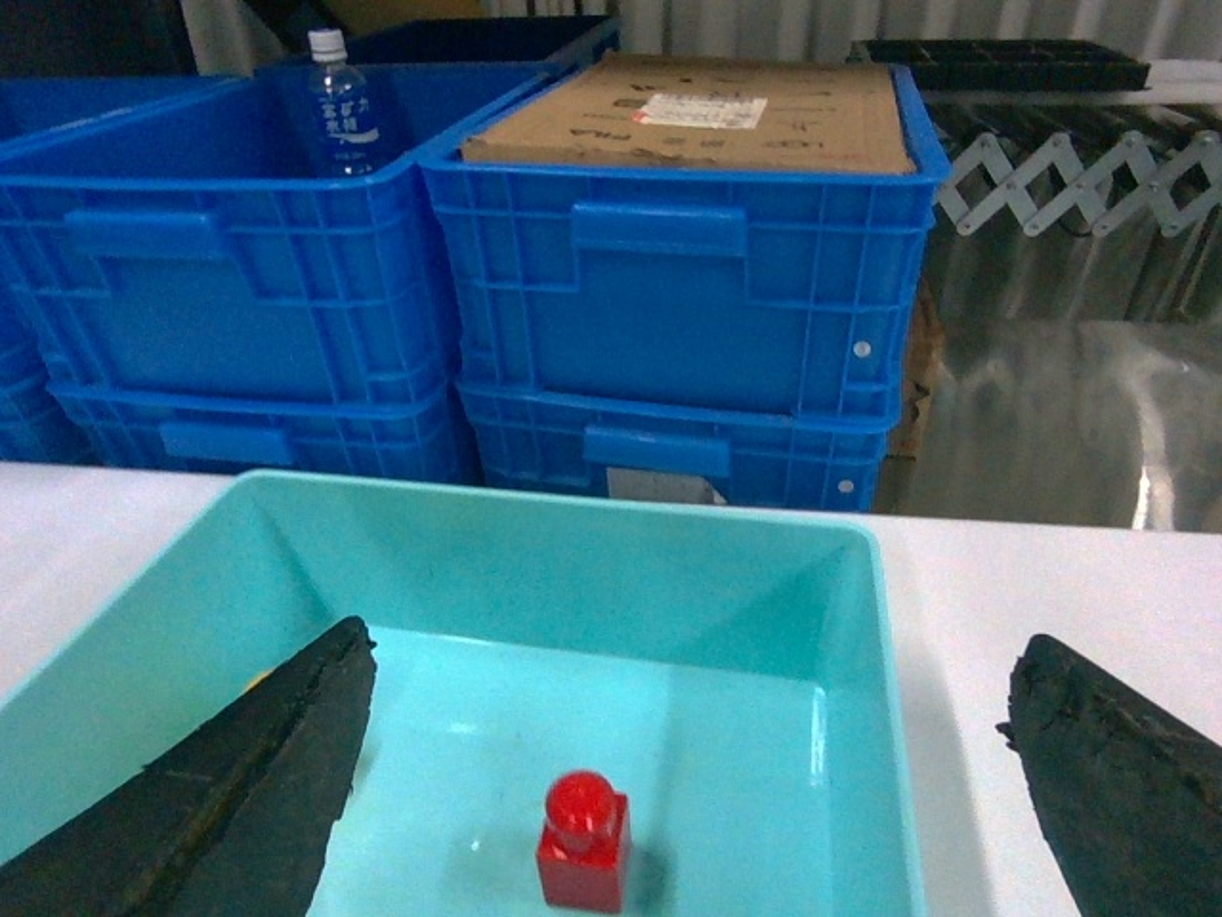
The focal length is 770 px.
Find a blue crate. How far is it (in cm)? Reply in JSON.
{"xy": [736, 291], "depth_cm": 47.6}
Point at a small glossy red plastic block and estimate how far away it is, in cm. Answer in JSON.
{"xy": [587, 839], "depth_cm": 27.7}
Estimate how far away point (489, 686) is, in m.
0.398
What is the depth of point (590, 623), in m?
0.400
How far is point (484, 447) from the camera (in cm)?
59.0
